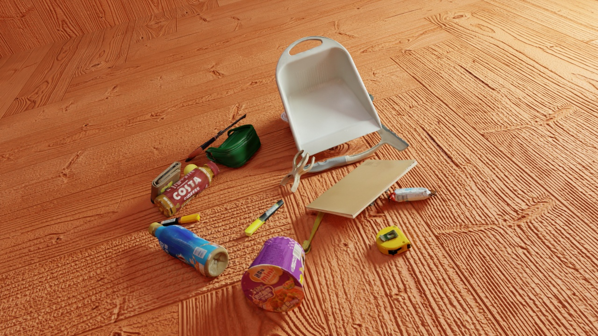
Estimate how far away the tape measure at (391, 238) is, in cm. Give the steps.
Edges: (375, 241), (410, 241)
Physical span ≈ 6.6 cm
Apparent span = 410 - 375 = 35 px
Focal length ≈ 430 px
Distance from the camera = focal length · physical span / apparent span = 430 · 6.6 / 35 = 81.1 cm
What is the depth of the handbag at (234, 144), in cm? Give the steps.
Edges: (212, 161), (253, 126)
Physical span ≈ 14.6 cm
Apparent span = √((253 - 212)² + (161 - 126)²) = 54 px
Distance from the camera = focal length · physical span / apparent span = 430 · 14.6 / 54 = 116.3 cm
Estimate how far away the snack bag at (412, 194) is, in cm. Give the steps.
Edges: (388, 196), (436, 192)
Physical span ≈ 10.1 cm
Apparent span = √((436 - 388)² + (196 - 192)²) = 48 px
Distance from the camera = focal length · physical span / apparent span = 430 · 10.1 / 48 = 90.5 cm
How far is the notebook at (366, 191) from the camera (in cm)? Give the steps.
Edges: (306, 207), (416, 162)
Physical span ≈ 25.6 cm
Apparent span = √((416 - 306)² + (207 - 162)²) = 119 px
Distance from the camera = focal length · physical span / apparent span = 430 · 25.6 / 119 = 92.5 cm
